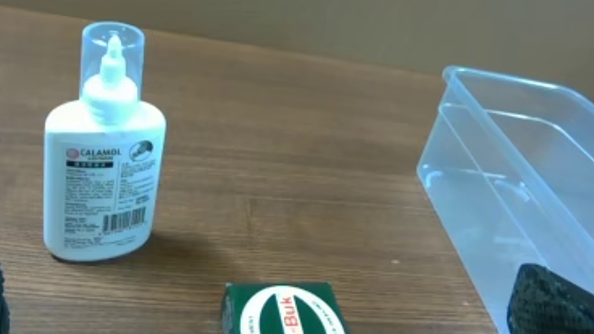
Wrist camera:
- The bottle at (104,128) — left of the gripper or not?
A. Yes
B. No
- A
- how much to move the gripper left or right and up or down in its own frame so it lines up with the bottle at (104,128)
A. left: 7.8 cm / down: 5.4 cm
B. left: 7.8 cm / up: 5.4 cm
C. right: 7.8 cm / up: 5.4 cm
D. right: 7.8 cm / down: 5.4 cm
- A
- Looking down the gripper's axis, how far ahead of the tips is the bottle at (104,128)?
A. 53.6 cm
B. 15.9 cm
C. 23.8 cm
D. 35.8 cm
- B
